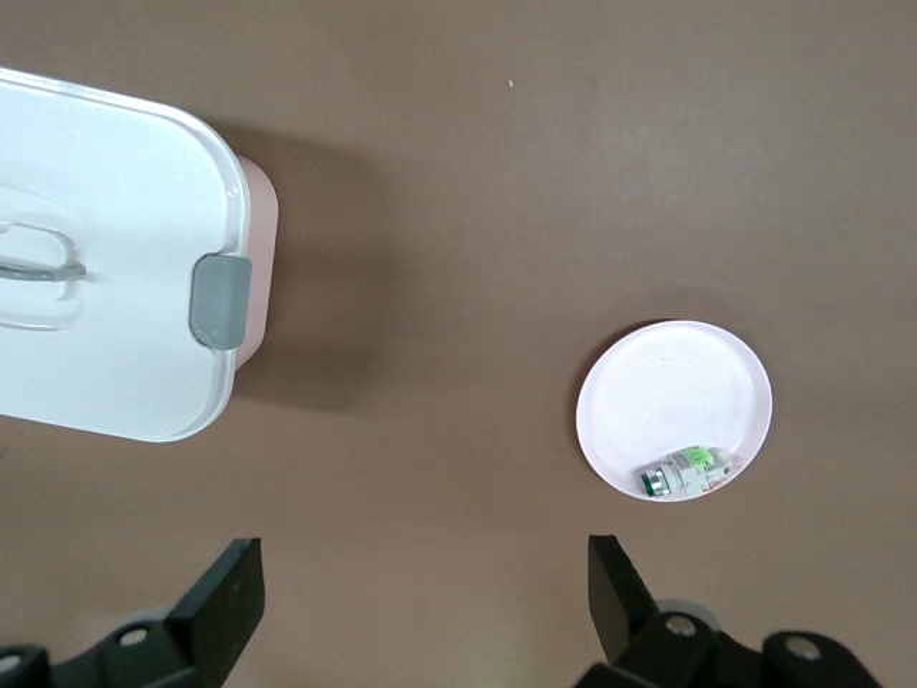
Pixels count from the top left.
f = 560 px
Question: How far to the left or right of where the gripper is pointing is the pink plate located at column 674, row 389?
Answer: 220 mm right to line up with the pink plate located at column 674, row 389.

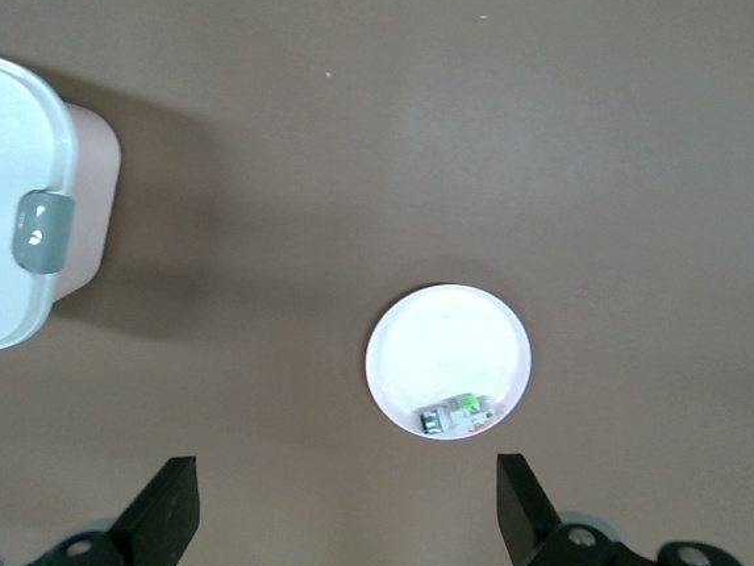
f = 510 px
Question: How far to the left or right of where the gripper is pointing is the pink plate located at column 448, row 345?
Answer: 92 mm right to line up with the pink plate located at column 448, row 345.

